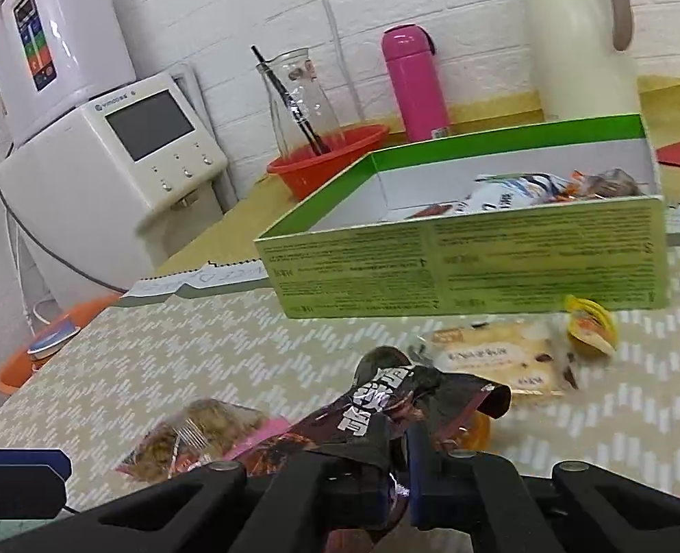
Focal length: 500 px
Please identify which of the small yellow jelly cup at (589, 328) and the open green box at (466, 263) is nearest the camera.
The small yellow jelly cup sits closer.
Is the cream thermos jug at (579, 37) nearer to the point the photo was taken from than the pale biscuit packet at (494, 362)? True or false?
False
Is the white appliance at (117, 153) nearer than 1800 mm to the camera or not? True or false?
True
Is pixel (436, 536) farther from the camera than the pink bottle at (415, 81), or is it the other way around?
The pink bottle at (415, 81) sits farther back.
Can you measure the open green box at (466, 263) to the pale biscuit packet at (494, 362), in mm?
The distance is about 74 mm.
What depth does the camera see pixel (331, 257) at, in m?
About 0.348 m from the camera.
